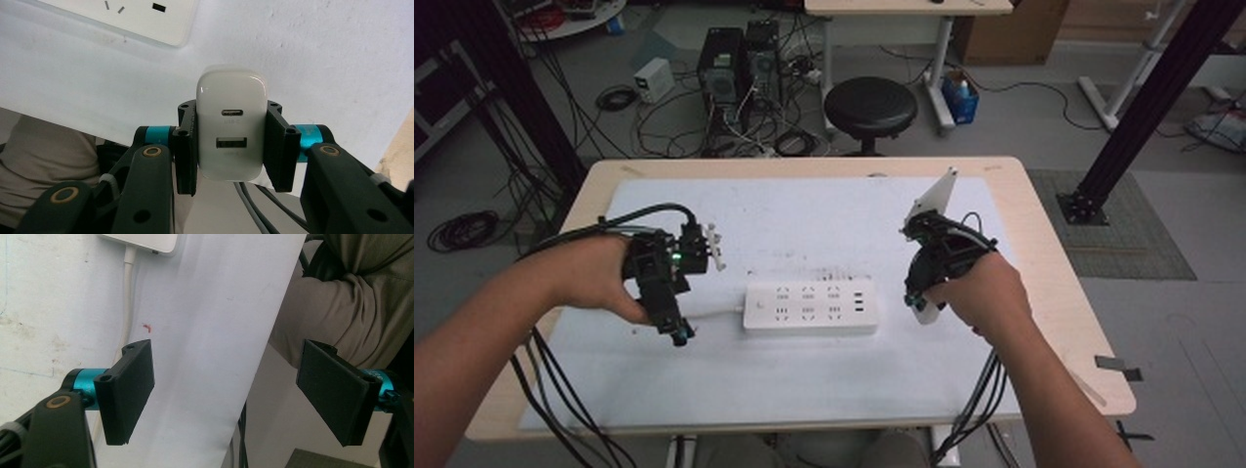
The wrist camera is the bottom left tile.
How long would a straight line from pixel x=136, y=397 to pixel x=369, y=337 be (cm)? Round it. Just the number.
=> 44
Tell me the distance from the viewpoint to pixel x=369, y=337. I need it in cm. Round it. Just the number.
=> 38
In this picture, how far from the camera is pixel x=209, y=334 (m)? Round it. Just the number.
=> 0.26
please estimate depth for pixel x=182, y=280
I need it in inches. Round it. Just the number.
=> 9
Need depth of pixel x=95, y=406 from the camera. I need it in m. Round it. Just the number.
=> 0.08
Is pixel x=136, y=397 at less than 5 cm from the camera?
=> No.
